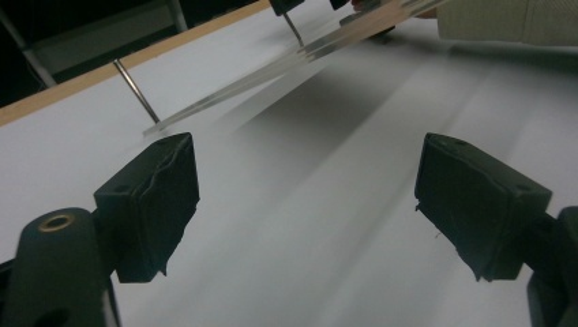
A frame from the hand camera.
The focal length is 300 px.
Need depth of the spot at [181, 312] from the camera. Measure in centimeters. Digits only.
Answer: 16.2
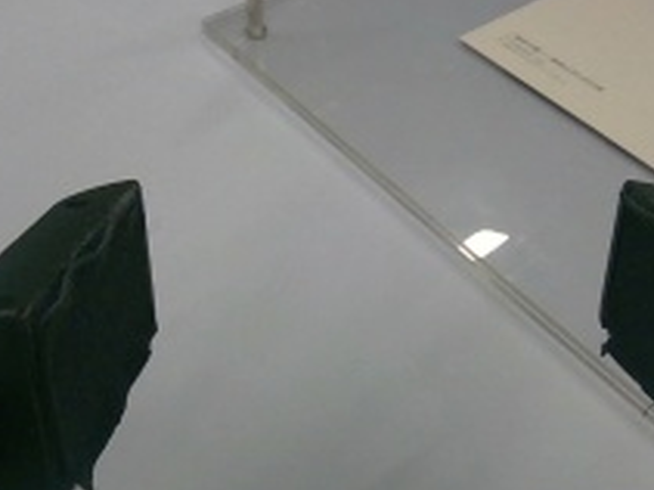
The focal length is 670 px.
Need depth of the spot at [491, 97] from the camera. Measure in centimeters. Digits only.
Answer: 22.8
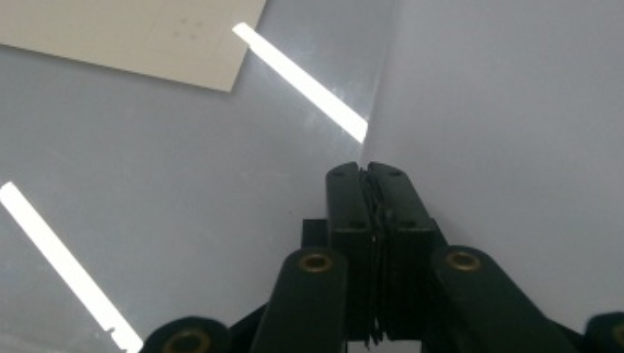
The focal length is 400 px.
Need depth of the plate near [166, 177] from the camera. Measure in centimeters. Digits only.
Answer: 12.7
